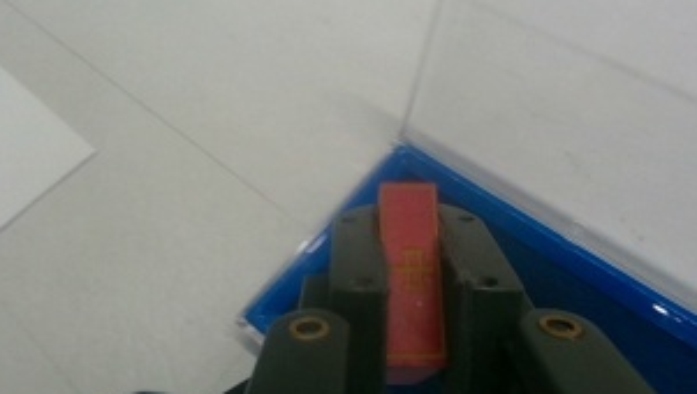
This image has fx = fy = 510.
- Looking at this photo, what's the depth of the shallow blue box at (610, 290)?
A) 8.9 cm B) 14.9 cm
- B)
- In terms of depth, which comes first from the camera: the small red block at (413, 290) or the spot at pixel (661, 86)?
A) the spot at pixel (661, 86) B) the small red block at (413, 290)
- B)
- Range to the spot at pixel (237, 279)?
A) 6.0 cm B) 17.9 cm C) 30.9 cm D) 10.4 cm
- B)
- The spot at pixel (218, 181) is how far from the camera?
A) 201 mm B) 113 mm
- A)
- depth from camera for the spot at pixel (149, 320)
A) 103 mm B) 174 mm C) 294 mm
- B)
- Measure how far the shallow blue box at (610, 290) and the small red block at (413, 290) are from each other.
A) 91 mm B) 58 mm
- A)
